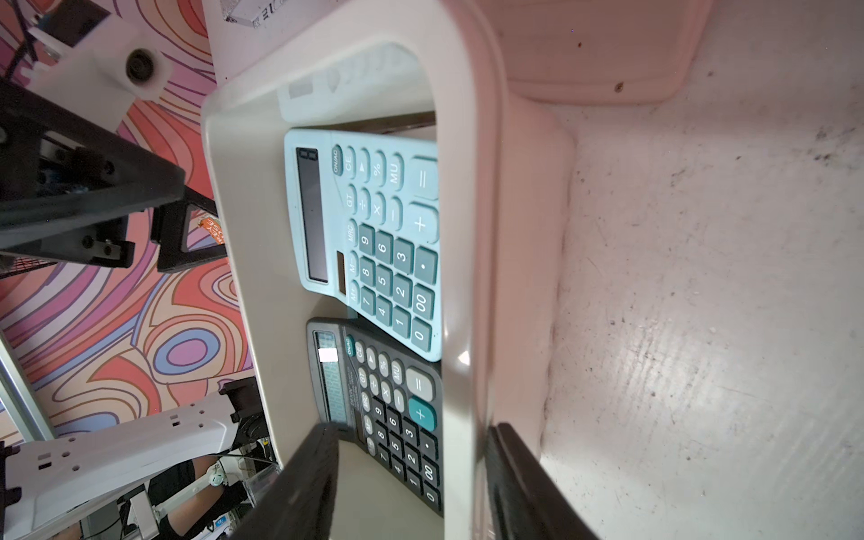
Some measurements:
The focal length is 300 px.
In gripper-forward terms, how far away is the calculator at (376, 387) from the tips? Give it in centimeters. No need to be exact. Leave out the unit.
9
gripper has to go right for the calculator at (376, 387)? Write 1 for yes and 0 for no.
0
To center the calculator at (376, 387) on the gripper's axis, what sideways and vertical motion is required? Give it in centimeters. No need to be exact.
left: 3, down: 8
